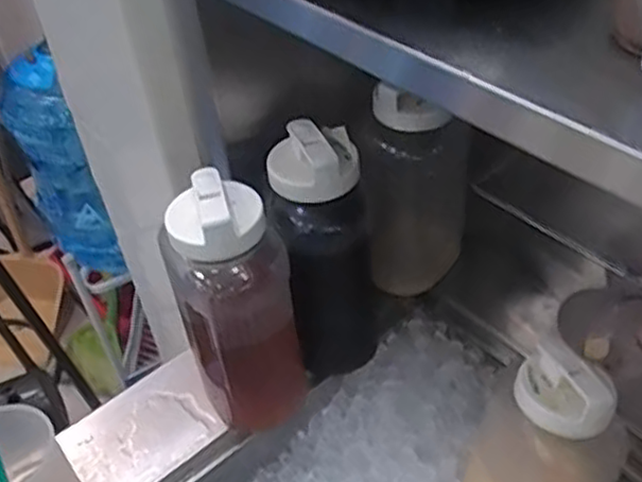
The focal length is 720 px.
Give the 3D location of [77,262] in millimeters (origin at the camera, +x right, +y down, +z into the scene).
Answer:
(-418, 37, 1237)

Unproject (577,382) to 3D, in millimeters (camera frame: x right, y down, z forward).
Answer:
(219, 121, 612)

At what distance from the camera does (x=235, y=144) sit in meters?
0.709

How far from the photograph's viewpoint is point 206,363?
72.3 cm

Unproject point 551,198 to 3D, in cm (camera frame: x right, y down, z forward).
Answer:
(25.2, -4.7, 78.5)

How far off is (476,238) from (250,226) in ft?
1.231

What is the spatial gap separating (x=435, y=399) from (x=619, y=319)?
0.720 ft

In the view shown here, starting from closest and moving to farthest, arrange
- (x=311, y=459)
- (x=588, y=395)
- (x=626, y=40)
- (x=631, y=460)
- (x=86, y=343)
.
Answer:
(x=626, y=40), (x=588, y=395), (x=631, y=460), (x=311, y=459), (x=86, y=343)

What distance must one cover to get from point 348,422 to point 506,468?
20.8 centimetres

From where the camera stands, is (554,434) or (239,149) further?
(239,149)

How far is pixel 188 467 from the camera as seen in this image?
2.423 feet

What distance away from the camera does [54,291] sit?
6.141ft

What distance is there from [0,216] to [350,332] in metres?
1.631

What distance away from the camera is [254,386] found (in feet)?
2.461

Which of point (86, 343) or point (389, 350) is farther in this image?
point (86, 343)

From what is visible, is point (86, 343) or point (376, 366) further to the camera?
point (86, 343)

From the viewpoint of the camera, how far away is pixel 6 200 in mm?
2094

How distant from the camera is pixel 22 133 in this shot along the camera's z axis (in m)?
1.068

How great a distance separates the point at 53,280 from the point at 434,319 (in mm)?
1289

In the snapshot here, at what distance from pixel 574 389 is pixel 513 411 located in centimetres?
7.5

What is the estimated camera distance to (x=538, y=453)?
63.9 cm

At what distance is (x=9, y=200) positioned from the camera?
2.088m

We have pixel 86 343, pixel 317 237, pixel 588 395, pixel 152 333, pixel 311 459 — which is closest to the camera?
pixel 588 395
